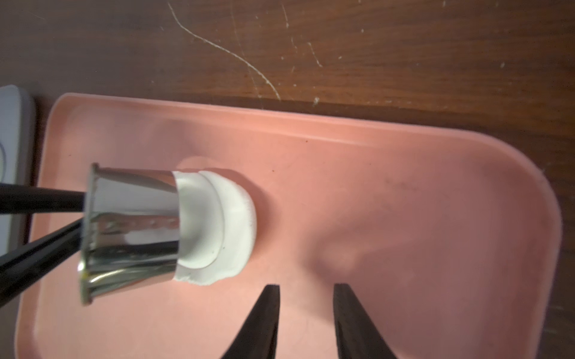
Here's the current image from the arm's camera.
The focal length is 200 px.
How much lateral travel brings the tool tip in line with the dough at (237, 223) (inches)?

left 1.4

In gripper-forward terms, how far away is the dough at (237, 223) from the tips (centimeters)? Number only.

3.4

